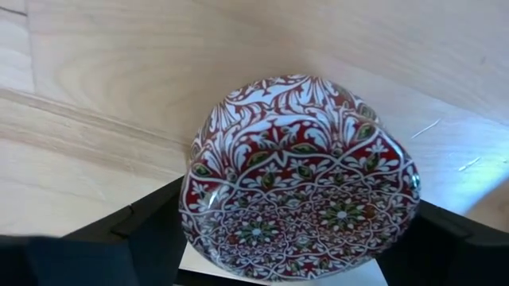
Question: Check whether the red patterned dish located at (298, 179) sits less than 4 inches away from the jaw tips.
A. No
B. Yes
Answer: B

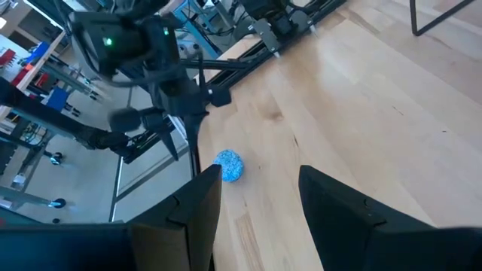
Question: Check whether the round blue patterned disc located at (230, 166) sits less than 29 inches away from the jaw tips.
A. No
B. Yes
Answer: B

